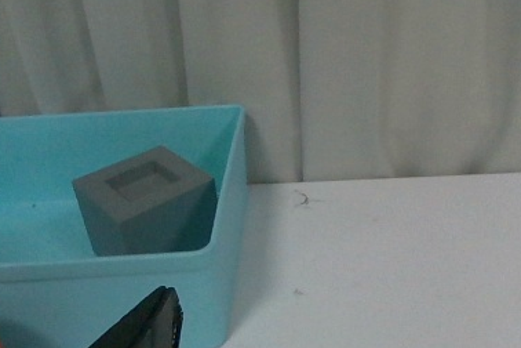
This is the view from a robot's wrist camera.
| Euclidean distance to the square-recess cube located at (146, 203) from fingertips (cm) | 37.9 |
